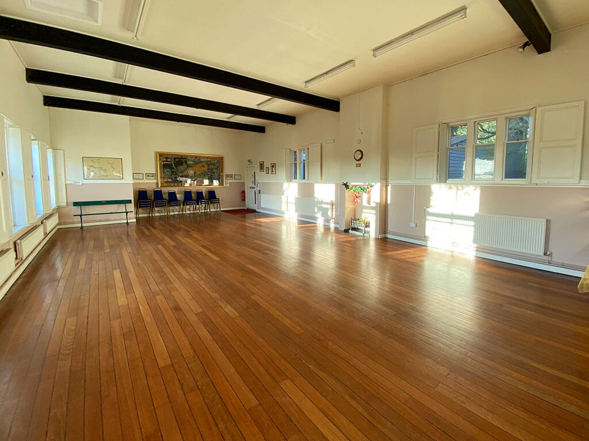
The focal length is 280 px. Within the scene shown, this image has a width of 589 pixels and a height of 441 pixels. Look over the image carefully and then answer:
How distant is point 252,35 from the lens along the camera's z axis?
13.3 ft

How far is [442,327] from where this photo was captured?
2.58 meters

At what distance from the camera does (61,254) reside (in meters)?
5.17

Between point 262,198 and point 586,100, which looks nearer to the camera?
point 586,100

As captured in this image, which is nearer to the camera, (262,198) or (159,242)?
(159,242)

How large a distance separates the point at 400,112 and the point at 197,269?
520 centimetres

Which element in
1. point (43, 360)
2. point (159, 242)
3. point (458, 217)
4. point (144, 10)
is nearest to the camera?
point (43, 360)

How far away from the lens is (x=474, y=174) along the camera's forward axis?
4.97 meters

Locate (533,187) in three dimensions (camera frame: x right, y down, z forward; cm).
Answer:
(367, -51, 423)

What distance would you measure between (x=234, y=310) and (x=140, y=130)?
9.53 meters

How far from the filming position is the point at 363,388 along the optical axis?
1.83 meters

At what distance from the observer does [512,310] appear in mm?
2904

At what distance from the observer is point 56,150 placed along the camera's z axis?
298 inches

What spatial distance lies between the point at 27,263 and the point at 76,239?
6.65ft

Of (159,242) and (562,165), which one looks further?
(159,242)

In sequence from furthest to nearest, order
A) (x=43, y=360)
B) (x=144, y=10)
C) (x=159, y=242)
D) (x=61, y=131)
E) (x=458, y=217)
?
(x=61, y=131) > (x=159, y=242) > (x=458, y=217) > (x=144, y=10) > (x=43, y=360)

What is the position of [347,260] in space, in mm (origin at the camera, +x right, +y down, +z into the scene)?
(899, 683, 4699)

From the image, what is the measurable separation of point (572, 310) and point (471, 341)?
153cm

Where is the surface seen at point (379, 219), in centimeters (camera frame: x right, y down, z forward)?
(199, -3, 641)

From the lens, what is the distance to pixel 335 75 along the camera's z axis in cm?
553

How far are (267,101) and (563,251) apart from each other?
698cm

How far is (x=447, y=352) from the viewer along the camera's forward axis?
2.22m

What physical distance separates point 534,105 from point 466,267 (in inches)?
104
